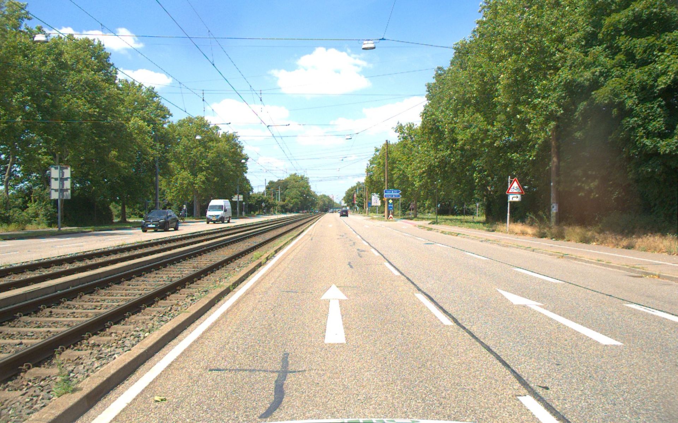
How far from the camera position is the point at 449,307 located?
932cm

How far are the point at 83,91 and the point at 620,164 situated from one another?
47.9 metres

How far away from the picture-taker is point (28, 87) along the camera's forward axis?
43211 millimetres

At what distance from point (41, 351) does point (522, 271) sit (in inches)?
481

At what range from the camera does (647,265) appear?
51.6ft

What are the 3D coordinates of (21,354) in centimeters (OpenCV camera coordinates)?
(-348, 150, 613)

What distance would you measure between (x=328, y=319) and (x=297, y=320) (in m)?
0.44

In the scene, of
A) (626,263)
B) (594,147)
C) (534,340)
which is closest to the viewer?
(534,340)

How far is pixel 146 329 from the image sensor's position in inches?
270

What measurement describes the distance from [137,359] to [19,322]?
345cm

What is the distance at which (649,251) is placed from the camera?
20.2 meters

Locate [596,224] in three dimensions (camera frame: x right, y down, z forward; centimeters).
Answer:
(1315, 81, 2972)

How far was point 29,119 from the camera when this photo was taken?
141 ft

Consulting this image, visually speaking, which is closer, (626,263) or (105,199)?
(626,263)

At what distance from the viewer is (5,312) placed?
864 cm

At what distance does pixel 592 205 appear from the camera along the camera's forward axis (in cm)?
3039

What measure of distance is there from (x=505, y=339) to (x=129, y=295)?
689 cm

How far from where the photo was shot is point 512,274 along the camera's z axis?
14397mm

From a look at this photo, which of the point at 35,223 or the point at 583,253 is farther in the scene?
the point at 35,223

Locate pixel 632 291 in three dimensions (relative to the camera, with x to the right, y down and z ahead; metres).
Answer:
(5.84, 1.61, 11.55)

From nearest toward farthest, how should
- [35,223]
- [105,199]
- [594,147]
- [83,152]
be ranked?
[594,147], [83,152], [35,223], [105,199]

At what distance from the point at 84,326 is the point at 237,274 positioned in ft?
16.6

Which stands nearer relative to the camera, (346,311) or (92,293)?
(346,311)
